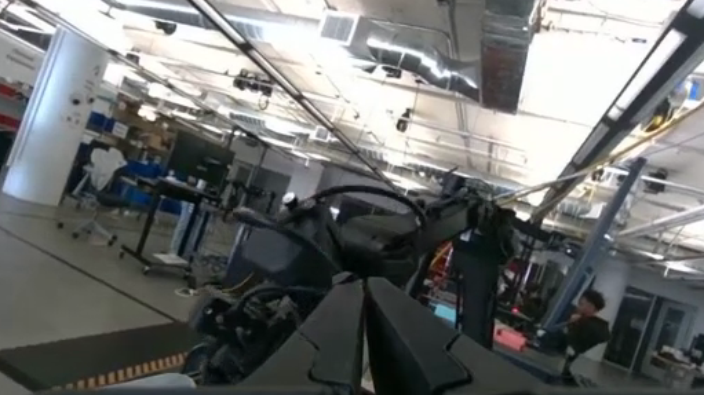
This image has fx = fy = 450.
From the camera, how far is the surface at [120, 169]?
5.03 metres
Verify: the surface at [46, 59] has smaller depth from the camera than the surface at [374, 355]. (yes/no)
No
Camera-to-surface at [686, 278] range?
5.00 metres
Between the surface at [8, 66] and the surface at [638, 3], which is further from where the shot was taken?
The surface at [8, 66]
